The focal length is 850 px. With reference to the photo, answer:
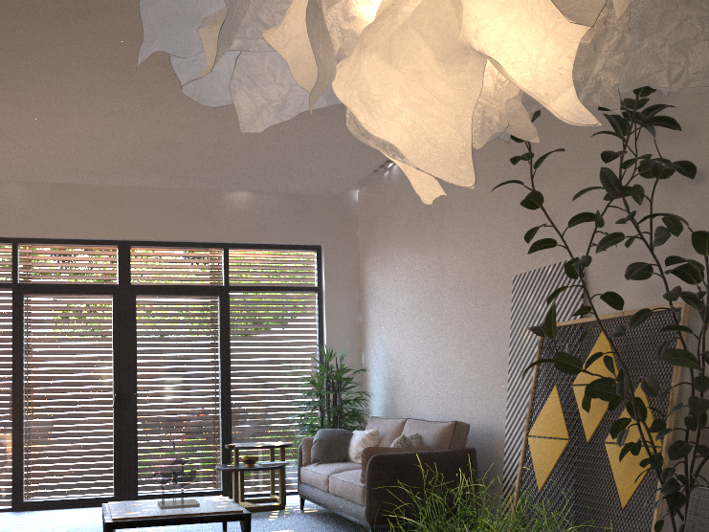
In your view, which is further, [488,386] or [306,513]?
[306,513]

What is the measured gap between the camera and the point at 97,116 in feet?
22.5

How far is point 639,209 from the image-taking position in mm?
5095

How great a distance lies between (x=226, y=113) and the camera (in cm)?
689

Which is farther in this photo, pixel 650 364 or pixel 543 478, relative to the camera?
pixel 543 478

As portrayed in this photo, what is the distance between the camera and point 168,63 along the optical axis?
5851 millimetres

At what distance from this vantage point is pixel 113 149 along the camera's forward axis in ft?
25.5

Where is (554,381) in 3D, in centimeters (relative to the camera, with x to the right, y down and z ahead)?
(133, 77, 564)

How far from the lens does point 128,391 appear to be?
9172 millimetres

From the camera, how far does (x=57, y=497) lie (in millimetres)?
8850

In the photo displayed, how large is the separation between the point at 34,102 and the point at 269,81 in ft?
18.0

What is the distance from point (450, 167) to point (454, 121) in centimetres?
7

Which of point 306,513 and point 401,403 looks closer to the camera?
point 306,513

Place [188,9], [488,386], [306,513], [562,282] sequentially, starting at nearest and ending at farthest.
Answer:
[188,9] → [562,282] → [488,386] → [306,513]

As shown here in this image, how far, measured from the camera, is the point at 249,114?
157 centimetres

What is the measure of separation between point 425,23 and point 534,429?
4.89 metres

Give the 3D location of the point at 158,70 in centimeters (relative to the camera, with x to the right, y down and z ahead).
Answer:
(-136, -135, 596)

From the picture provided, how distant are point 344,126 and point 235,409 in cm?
382

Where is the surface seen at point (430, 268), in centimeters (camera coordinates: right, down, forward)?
(71, 3, 808)

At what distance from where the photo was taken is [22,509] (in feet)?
28.4

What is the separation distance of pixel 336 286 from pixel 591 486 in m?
5.02

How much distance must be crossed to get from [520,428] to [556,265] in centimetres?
120

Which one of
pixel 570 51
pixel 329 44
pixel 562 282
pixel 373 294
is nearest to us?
pixel 329 44
